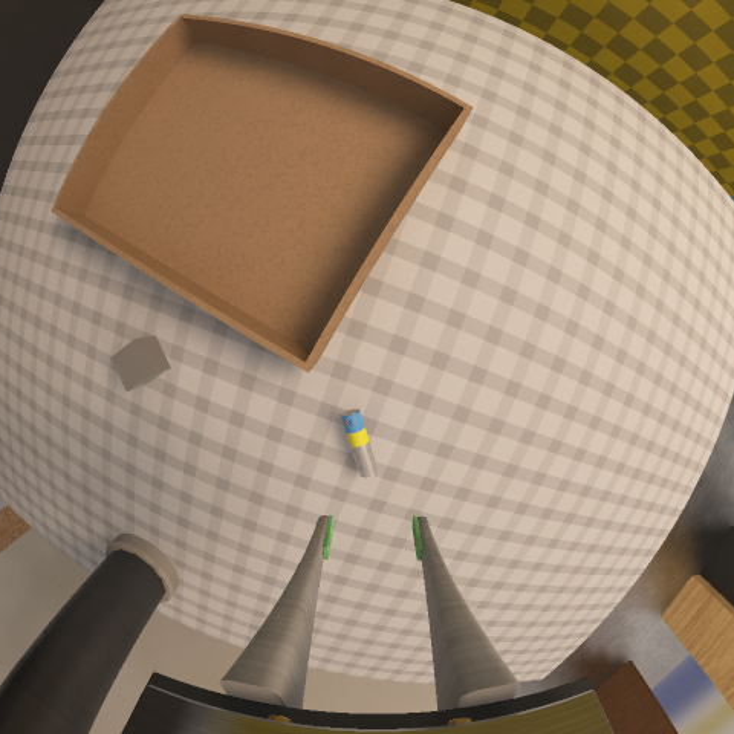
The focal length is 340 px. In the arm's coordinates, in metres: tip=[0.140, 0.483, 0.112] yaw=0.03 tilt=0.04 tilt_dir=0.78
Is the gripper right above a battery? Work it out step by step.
Battery: at (360, 442)
Spot straight below the gripper: (369, 419)
Gap right in the picture ≈ -0.006 m
Gap up in the picture ≈ -0.013 m
Picture right, in the arm's axes = (cos(yaw), sin(yaw)) = (cos(0.03), sin(0.03)) = (1.000, 0.030)
Picture up, in the arm's axes = (-sin(yaw), cos(yaw)) = (-0.030, 1.000)
Move = gap right · picture right + gap up · picture up = -0.006 · (1.000, 0.030) + (-0.013) · (-0.030, 1.000) = (-0.006, -0.013) m
Goal = tip + move = (0.140, 0.483) + (-0.006, -0.013) = (0.134, 0.470) m
Length of the move = √((-0.006)² + (-0.013)²) = 0.014 m
Lined up (within 0.02 m)? 0.014 < 0.02, so yes
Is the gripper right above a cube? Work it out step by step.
Cube: at (139, 363)
Spot straight below the gripper: (369, 419)
Gap right in the picture ≈ -0.166 m
Gap up in the picture ≈ 0.048 m
Picture right, in the arm's axes = (cos(yaw), sin(yaw)) = (cos(0.03), sin(0.03)) = (1.000, 0.030)
Picture up, in the arm's axes = (-sin(yaw), cos(yaw)) = (-0.030, 1.000)
Move = gap right · picture right + gap up · picture up = -0.166 · (1.000, 0.030) + 0.048 · (-0.030, 1.000) = (-0.167, 0.043) m
Goal = tip + move = (0.140, 0.483) + (-0.167, 0.043) = (-0.027, 0.526) m
Length of the move = √((-0.167)² + 0.043²) = 0.172 m
Lined up (within 0.02 m)? 0.172 ≥ 0.02, so no
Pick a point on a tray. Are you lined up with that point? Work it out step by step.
Tray: at (259, 173)
Spot straight below the gripper: (369, 419)
Gap right in the picture ≈ -0.080 m
Gap up in the picture ≈ 0.182 m
Picture right, in the arm's axes = (cos(yaw), sin(yaw)) = (cos(0.03), sin(0.03)) = (1.000, 0.030)
Picture up, in the arm's axes = (-sin(yaw), cos(yaw)) = (-0.030, 1.000)
Move = gap right · picture right + gap up · picture up = -0.080 · (1.000, 0.030) + 0.182 · (-0.030, 1.000) = (-0.085, 0.180) m
Goal = tip + move = (0.140, 0.483) + (-0.085, 0.180) = (0.055, 0.663) m
Length of the move = √((-0.085)² + 0.180²) = 0.199 m
Lined up (within 0.02 m)? 0.199 ≥ 0.02, so no
